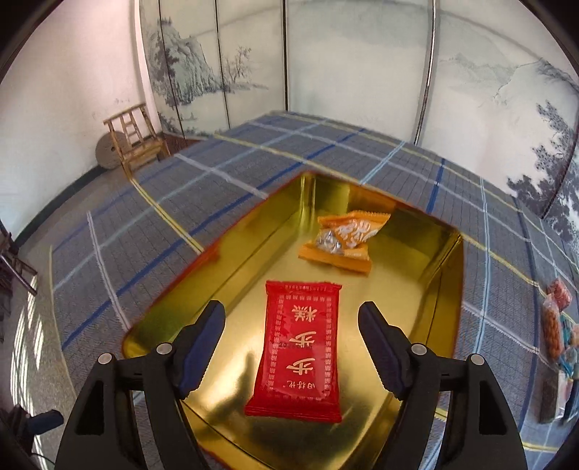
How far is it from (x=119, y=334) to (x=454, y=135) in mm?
798

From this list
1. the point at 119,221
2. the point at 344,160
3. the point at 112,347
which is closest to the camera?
the point at 112,347

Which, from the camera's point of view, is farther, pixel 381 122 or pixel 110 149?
pixel 110 149

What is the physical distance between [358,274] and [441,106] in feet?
1.939

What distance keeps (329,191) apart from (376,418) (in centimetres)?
21.3

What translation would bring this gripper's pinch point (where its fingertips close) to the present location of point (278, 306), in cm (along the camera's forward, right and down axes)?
(3.3, -1.0, 0.9)

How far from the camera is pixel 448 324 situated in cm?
12.2

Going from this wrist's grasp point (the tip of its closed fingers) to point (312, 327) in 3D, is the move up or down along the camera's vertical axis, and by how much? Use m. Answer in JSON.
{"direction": "down", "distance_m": 0.022}

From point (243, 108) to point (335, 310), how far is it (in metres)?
1.101

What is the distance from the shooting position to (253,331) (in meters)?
0.163

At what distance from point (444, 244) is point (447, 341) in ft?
0.354

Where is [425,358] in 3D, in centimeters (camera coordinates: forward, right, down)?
(6.2, 4.9, 4.1)

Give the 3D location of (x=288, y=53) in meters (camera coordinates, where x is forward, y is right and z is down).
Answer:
(0.579, -0.006, -0.690)

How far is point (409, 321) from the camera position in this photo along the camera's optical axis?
163 mm

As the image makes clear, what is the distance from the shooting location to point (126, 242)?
9.05 inches

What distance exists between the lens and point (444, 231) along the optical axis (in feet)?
0.572

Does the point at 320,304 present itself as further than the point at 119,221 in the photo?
No

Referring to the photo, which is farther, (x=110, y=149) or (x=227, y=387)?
(x=110, y=149)

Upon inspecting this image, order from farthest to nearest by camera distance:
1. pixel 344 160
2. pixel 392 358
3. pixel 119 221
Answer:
pixel 344 160 > pixel 119 221 > pixel 392 358

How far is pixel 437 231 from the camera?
0.180m

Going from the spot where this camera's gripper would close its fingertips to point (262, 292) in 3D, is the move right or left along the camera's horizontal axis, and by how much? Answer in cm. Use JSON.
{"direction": "left", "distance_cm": 2.5}

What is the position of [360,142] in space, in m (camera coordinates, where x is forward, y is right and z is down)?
(0.416, 0.146, -0.214)

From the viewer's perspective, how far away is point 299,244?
223 mm

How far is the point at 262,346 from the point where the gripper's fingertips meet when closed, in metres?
0.052

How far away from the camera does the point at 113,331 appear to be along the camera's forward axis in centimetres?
15.1

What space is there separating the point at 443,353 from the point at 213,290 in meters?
0.180

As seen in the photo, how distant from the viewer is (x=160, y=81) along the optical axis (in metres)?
1.103
